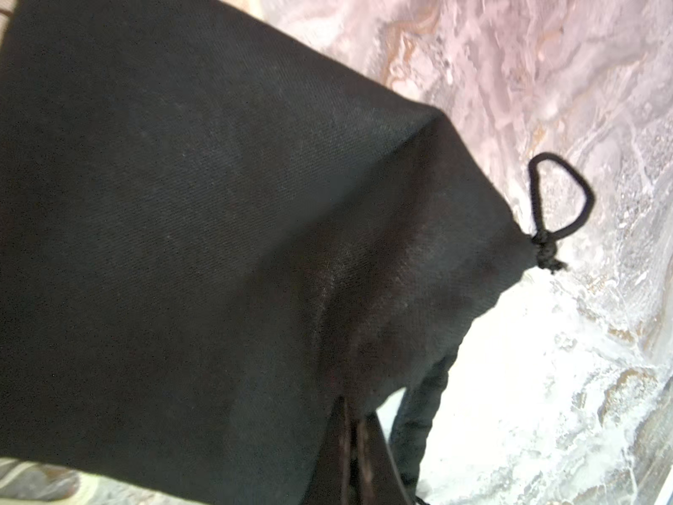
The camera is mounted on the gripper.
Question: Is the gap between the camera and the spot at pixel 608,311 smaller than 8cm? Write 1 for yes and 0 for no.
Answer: 0

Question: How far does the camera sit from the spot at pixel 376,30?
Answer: roughly 15cm

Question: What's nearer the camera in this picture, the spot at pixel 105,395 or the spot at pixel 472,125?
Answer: the spot at pixel 105,395

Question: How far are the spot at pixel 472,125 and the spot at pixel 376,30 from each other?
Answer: roughly 7cm

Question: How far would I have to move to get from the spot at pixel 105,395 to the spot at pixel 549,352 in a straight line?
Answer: roughly 25cm

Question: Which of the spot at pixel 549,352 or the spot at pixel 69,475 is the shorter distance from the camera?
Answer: the spot at pixel 69,475

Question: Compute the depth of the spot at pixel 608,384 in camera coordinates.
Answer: roughly 19cm

